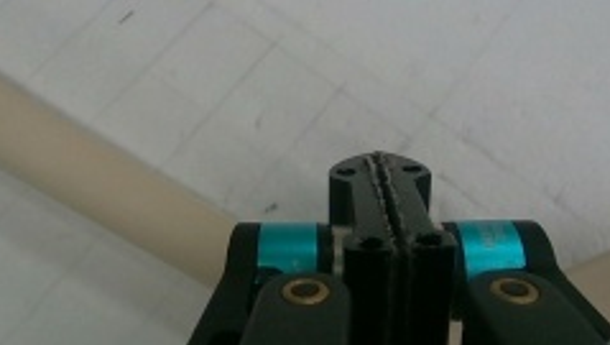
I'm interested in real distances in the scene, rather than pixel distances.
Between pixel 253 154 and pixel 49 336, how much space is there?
0.054 meters

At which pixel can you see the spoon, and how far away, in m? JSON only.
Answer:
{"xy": [31, 144], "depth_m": 0.120}

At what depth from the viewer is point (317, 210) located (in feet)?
0.381

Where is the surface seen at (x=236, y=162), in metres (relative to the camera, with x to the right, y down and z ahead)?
(-0.015, -0.002, 0.120)

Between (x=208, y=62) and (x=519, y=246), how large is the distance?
8.1 cm

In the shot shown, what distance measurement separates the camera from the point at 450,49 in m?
0.131

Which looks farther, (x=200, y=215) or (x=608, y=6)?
(x=608, y=6)

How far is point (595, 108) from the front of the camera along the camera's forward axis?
126 millimetres

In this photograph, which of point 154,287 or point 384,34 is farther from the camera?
point 384,34

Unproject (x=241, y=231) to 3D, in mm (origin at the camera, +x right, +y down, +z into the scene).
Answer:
(-10, 9, 86)

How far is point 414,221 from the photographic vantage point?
80 mm

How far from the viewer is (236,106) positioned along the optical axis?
125 mm

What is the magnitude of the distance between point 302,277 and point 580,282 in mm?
54

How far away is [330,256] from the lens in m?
0.081

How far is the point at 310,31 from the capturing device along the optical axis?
13.1 cm

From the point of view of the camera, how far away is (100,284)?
0.111 meters

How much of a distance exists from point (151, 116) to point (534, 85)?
8.8 centimetres
